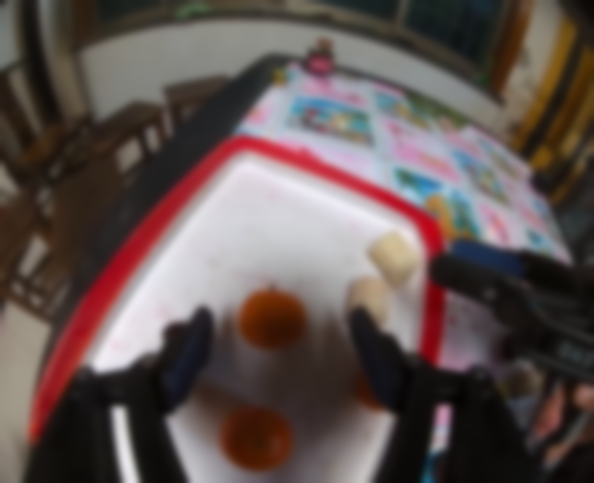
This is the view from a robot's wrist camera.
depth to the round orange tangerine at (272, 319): 0.12 m
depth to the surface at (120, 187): 0.54 m
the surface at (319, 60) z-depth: 0.42 m
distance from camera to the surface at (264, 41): 0.93 m
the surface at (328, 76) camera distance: 0.45 m
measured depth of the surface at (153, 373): 0.06 m
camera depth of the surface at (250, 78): 0.39 m
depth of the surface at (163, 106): 0.81 m
